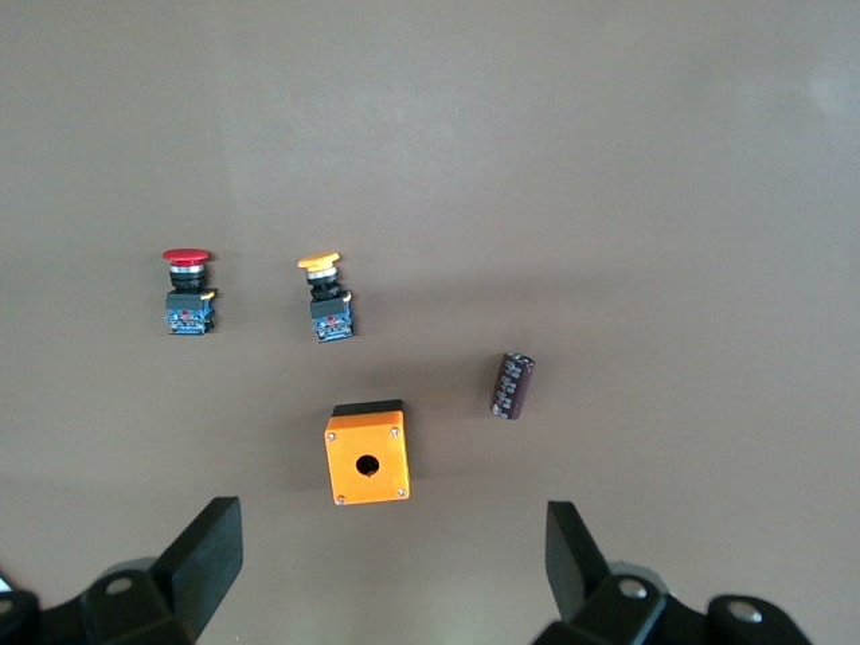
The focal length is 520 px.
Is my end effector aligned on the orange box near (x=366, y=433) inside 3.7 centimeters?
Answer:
no
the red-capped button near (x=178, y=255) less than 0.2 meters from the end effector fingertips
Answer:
no
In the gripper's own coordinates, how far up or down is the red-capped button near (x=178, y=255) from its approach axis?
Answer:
up by 3.4 inches
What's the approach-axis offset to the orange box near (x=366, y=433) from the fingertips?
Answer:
12.3 inches
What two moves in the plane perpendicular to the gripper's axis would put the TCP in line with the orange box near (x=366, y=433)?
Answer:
left by 1.9 inches, down by 3.0 inches
